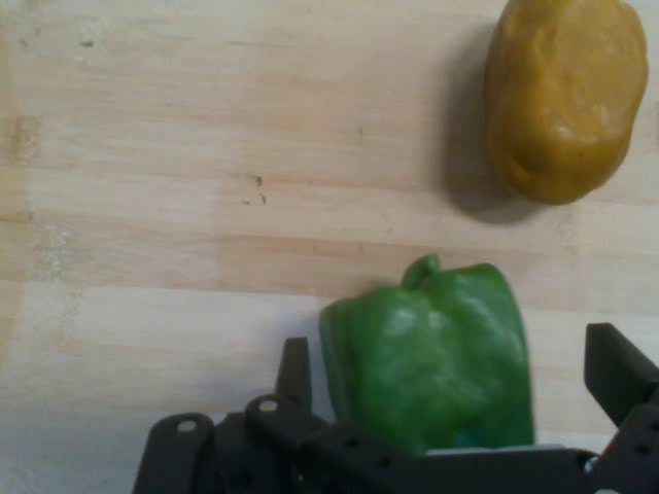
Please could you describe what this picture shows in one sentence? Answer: A green bell pepper lies between the black fingers of a gripper on a light wooden surface, with a lumpy mustard-yellow object near the top right.
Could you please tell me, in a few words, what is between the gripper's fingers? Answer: A green bell pepper
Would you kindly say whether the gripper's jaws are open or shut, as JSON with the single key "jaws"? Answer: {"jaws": "open"}
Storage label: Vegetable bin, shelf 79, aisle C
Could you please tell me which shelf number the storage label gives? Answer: The label gives shelf 79.
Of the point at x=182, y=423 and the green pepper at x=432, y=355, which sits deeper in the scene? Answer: The green pepper at x=432, y=355
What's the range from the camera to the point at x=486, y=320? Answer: 182 mm
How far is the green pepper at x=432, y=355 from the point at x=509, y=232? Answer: 98 mm
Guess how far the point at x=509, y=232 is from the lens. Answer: 259 mm
